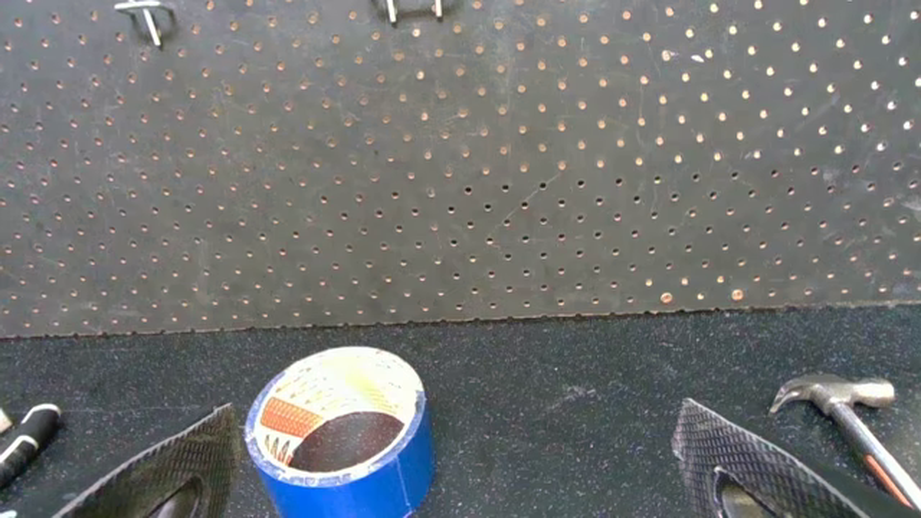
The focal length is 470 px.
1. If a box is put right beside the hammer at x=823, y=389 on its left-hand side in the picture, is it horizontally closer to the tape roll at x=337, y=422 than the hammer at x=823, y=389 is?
yes
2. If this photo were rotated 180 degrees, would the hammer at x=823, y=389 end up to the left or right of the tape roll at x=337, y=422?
left
